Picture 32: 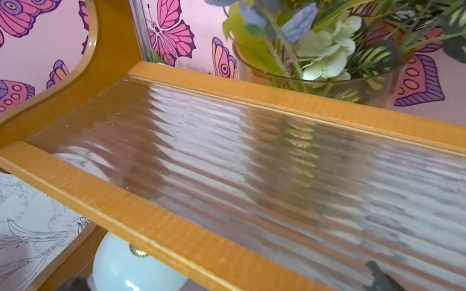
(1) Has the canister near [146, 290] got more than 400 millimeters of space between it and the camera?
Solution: No.
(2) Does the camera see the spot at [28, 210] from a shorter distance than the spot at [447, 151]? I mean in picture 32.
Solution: No.
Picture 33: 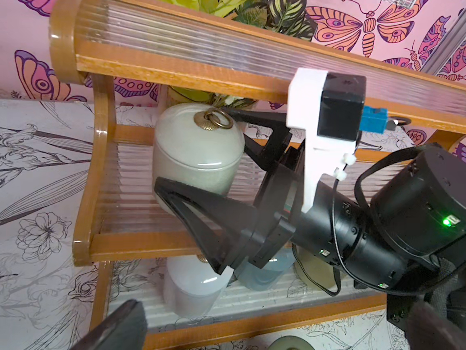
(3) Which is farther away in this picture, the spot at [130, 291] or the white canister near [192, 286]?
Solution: The spot at [130, 291].
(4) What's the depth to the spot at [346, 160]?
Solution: 170 millimeters.
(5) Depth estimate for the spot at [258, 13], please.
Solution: 418 millimeters.
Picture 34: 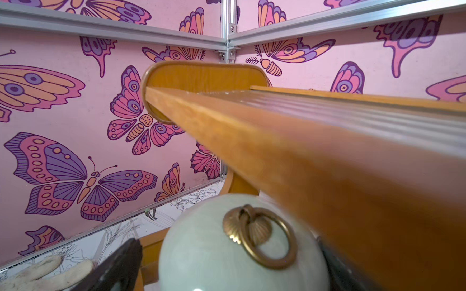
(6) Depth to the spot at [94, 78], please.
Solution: 369 millimeters.
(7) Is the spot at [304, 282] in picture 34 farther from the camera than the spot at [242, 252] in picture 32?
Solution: No.
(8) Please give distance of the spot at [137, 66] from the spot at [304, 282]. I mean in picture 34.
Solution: 487 millimeters.
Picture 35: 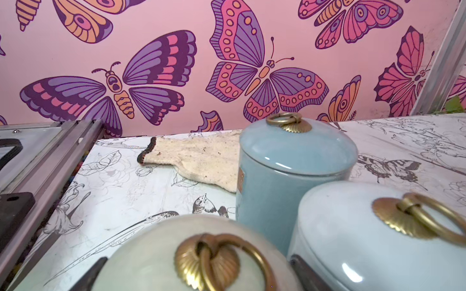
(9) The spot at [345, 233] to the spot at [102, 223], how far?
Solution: 196 millimeters.
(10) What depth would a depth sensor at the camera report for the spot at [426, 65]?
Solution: 554 millimeters.
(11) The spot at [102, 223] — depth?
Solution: 190 millimeters.
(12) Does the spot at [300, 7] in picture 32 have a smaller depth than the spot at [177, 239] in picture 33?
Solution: Yes.
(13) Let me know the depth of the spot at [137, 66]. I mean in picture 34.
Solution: 415 millimeters.
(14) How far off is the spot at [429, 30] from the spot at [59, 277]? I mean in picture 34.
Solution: 673 millimeters.
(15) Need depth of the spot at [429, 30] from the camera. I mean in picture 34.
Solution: 269 millimeters.
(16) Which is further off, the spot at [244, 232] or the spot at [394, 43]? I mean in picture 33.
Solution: The spot at [394, 43].
